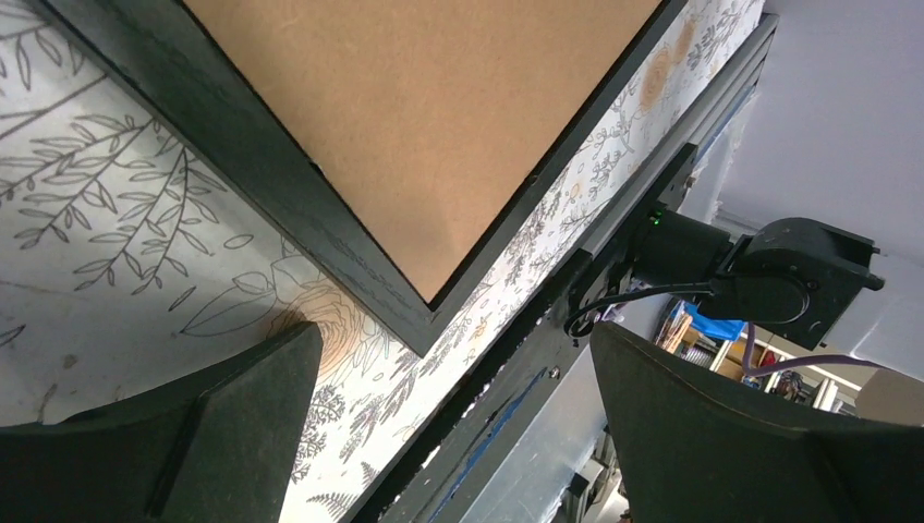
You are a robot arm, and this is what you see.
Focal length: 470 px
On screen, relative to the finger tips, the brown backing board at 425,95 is higher.
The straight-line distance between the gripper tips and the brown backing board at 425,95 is 2.7 inches.
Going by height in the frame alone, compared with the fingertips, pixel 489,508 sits lower.
